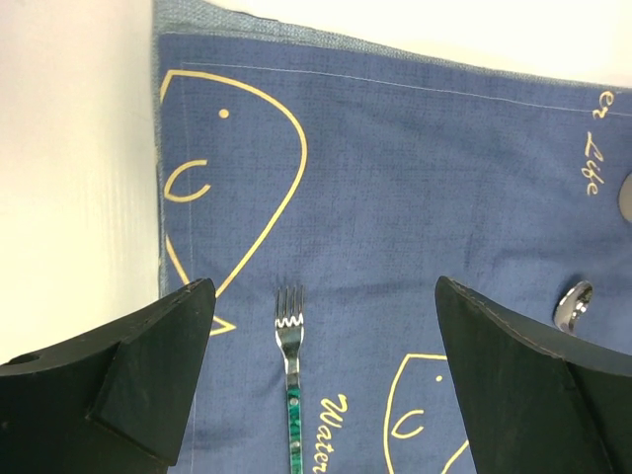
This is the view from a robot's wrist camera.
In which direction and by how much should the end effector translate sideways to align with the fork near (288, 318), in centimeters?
2.9 cm to the left
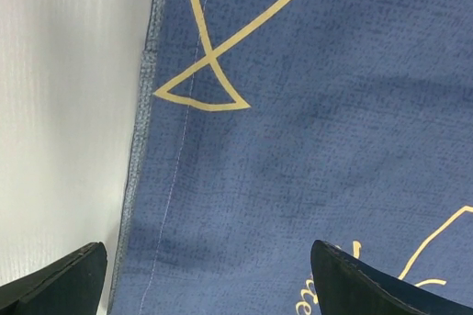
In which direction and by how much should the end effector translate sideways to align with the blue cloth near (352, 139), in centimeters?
8.3 cm to the right
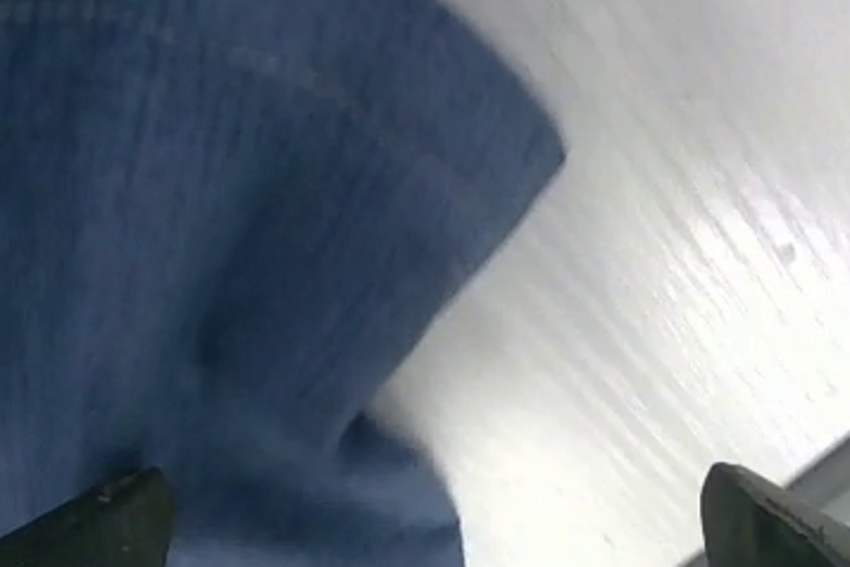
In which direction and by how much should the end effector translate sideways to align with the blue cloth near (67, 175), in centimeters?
5.3 cm to the left
